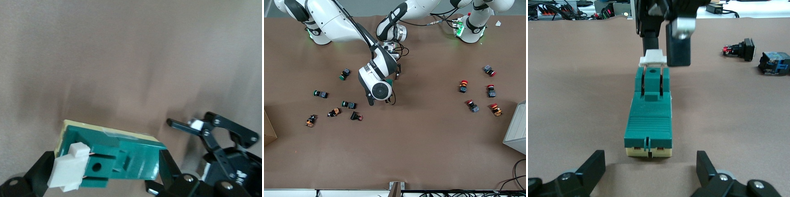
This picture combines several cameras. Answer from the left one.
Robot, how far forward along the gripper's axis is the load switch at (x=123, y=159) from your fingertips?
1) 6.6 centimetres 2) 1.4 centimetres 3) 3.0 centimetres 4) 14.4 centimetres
2

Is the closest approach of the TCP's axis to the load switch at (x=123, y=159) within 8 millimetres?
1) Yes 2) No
2

